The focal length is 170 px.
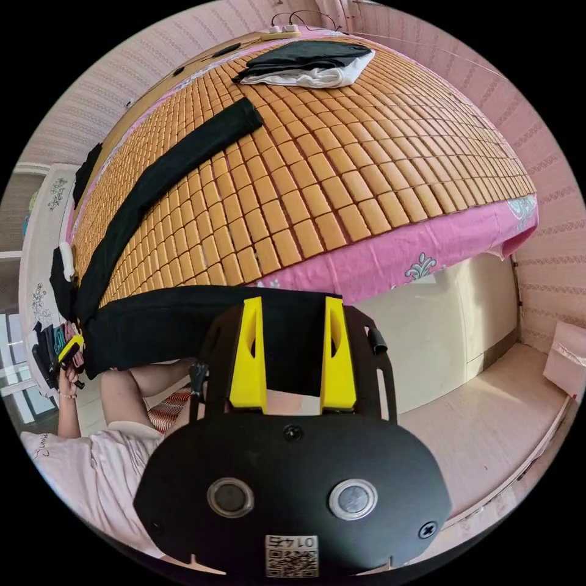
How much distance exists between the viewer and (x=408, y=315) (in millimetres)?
620

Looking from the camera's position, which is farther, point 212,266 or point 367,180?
point 212,266

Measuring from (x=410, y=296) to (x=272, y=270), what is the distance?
0.666 metres

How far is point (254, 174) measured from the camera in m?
0.171

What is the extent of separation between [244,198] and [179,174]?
14.7cm

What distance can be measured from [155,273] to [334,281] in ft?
0.862

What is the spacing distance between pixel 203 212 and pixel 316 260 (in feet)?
0.527

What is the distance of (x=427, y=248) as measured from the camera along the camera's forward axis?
14.6cm

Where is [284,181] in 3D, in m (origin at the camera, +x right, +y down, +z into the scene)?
(-0.012, -0.130, 0.164)

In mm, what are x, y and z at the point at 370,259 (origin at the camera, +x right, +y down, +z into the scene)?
(75, -39, 158)

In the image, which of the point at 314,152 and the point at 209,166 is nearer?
the point at 314,152

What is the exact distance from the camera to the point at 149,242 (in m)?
0.215

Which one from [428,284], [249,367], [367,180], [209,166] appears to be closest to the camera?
[249,367]

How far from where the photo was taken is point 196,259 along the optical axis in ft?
0.633

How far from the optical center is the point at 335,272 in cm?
16.7

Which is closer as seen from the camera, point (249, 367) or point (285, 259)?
point (249, 367)

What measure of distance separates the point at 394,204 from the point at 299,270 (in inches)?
4.76

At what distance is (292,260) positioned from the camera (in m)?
0.168

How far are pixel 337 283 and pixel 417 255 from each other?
3.71 inches

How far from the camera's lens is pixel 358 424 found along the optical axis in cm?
4.5

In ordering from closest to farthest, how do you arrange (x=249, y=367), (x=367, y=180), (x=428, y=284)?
(x=249, y=367), (x=367, y=180), (x=428, y=284)

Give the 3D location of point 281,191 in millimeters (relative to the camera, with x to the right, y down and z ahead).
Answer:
(-15, -117, 165)

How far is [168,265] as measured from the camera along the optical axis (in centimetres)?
20.6
